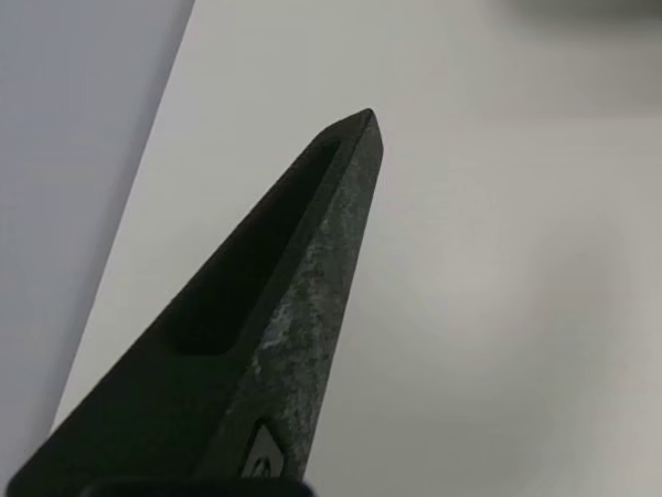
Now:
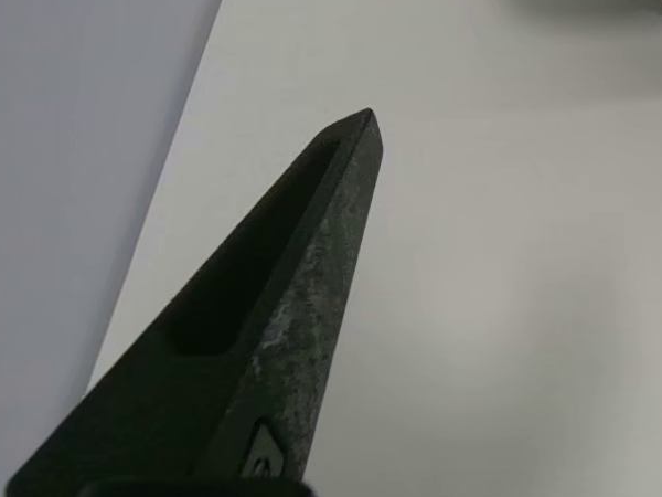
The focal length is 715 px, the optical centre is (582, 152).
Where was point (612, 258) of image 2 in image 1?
[613, 290]
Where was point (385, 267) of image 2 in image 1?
[372, 295]
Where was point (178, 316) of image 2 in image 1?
on the gripper
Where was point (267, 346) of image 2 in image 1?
on the gripper
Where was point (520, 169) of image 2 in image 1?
[515, 189]
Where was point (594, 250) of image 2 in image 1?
[593, 280]
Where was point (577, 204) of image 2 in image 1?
[575, 230]
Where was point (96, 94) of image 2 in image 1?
[61, 106]
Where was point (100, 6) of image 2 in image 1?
[64, 9]
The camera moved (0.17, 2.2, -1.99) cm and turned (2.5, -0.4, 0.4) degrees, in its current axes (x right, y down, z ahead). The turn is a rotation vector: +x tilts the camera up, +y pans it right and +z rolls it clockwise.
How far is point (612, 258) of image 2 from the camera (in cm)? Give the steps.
In image 1: (613, 290)
Lens distortion: small
Corrected for the turn = (613, 290) rotated by (-2.5, 0.4, -0.4) degrees = (619, 322)
Parallax in y = 322 - 258 = 64 px
Pixels from centre = 322 - 152 = 170 px
Depth = (focal length * move down - pixels from centre * move ahead) / parallax = (715 * 2.2 - 170 * (-1.99)) / 64 = (1573 - (-338.3)) / 64 = 1911.3 / 64 = 29.9 cm
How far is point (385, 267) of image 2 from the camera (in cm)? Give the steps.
In image 1: (372, 295)
Lens distortion: small
Corrected for the turn = (372, 295) rotated by (-2.5, 0.4, -0.4) degrees = (377, 329)
Parallax in y = 329 - 267 = 62 px
Pixels from centre = 329 - 152 = 177 px
Depth = (focal length * move down - pixels from centre * move ahead) / parallax = (715 * 2.2 - 177 * (-1.99)) / 62 = (1573 - (-352.23)) / 62 = 1925.23 / 62 = 31.1 cm
